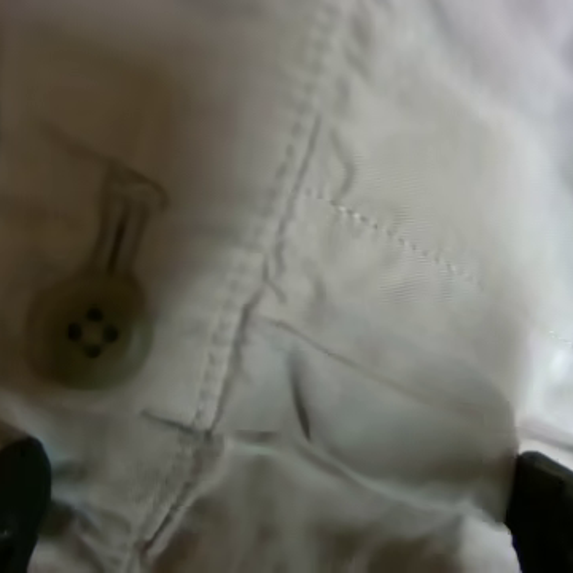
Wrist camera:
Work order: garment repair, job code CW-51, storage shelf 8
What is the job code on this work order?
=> The job code is CW-51.
Where does the button @ column 93, row 331 sit, left or right, with respect to the gripper? Return JSON.
=> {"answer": "left"}
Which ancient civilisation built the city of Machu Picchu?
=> Machu Picchu was built by the Inca civilisation in the 15th century.
Which vertical way does the arm shift, in its camera's picture, to aim straight at the button @ column 93, row 331? Return JSON.
=> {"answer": "up"}
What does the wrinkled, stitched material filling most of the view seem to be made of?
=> Woven fabric, possibly cotton
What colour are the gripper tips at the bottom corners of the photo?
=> Black
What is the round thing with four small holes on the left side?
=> A button
